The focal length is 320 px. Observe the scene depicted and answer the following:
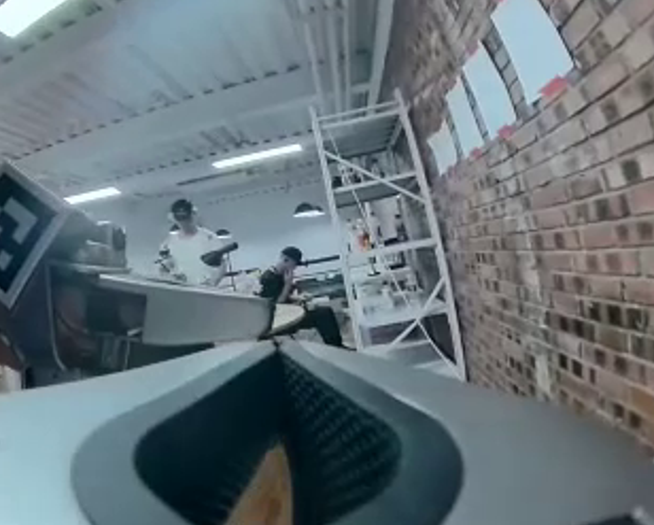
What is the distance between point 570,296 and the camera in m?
0.806

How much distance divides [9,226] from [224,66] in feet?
10.368

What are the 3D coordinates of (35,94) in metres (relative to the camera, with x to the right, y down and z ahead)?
(-2.830, -1.472, 2.029)

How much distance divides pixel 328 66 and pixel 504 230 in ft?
6.764

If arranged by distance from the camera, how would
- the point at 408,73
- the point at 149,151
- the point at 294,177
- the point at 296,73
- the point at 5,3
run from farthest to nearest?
the point at 294,177 > the point at 149,151 > the point at 296,73 > the point at 408,73 > the point at 5,3

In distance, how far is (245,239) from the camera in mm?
4709

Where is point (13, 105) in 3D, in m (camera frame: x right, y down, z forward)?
(-3.163, -1.402, 2.039)

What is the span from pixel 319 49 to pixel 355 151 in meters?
0.891

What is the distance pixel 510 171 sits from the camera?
3.125 ft

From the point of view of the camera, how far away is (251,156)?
3.625m

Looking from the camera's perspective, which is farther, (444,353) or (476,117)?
(444,353)

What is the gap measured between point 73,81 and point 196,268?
2.227 metres

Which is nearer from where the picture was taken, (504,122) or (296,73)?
(504,122)

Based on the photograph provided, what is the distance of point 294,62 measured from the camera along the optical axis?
276.3 centimetres

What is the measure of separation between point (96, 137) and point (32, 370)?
13.792 ft

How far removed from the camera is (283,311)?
2000mm

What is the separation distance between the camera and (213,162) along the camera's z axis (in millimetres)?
3665

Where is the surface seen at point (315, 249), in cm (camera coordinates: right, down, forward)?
(-16.8, -18.0, 472.8)

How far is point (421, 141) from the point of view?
1.819m

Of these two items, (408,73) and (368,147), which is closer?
(408,73)

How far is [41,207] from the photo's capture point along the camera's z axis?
0.124m

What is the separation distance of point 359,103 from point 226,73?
155.6 cm

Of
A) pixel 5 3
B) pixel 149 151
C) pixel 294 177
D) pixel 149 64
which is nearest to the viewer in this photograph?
pixel 5 3
